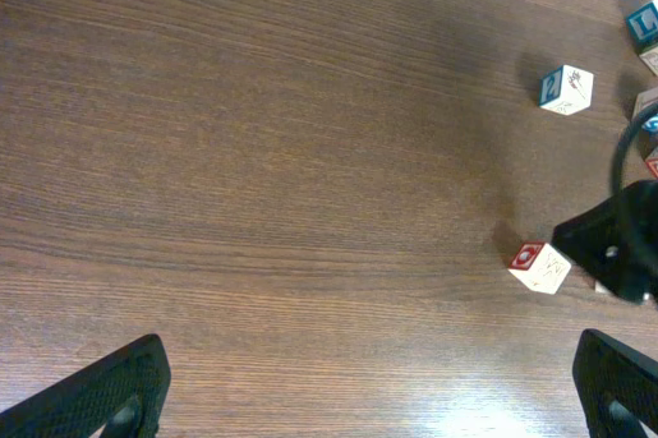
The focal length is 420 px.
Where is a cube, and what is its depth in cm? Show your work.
Location: (567, 82)
Edges: (542, 86), (590, 93)
Size in pixels = √((590 − 542)² + (93 − 86)²) = 49 px
Physical size ≈ 4.0 cm
Depth = focal length × physical size ÷ size in pixels = 420 × 4.0 ÷ 49 = 34.3 cm
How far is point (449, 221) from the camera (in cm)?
34.2
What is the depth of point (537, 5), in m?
0.383
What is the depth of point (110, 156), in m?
0.281
